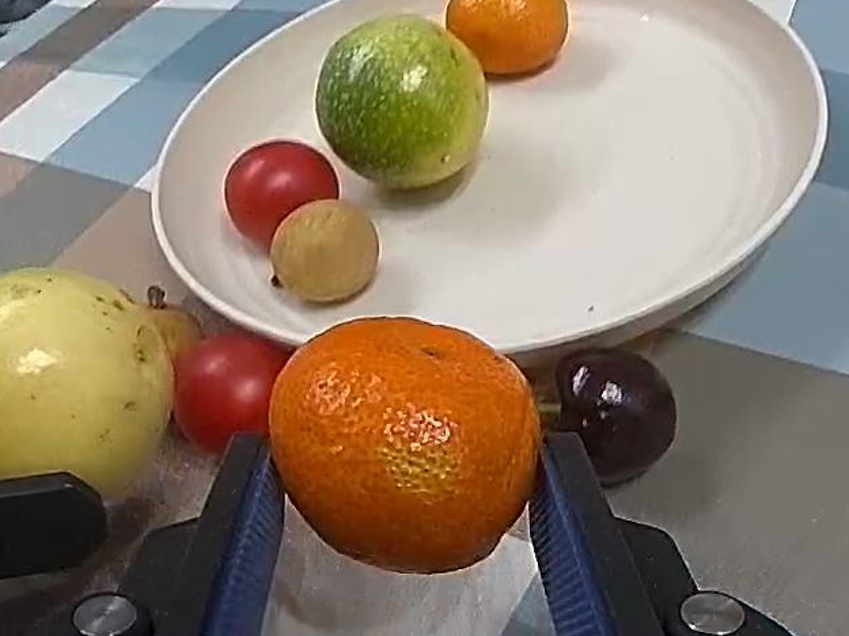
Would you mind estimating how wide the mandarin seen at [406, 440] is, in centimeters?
3.8 cm
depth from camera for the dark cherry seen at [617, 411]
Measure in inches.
6.1 in
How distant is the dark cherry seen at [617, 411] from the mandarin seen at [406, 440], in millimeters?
65 mm
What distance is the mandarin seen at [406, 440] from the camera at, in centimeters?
10.6 cm
